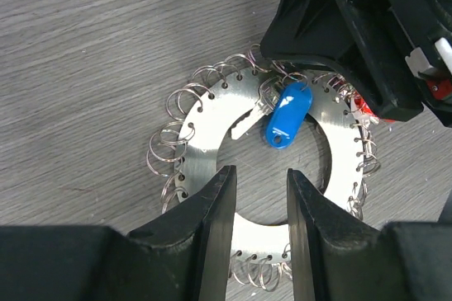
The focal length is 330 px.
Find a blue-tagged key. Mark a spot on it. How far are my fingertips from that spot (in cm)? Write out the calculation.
Where the fingertips would meet: pixel (259, 173), depth ≈ 14.9 cm
Blue-tagged key: pixel (292, 106), depth ≈ 22.3 cm
Forward = object depth - fingertip depth = 22.3 - 14.9 = 7.4 cm
Right of the fingertips ≈ 2.2 cm
Down from the fingertips ≈ -3.8 cm
Distance = sqrt(forward^2 + right^2 + down^2) = sqrt(7.4^2 + 2.2^2 + (-3.8)^2) = 8.6 cm
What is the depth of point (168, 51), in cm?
20.7
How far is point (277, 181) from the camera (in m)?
0.234
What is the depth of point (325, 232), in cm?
7.4
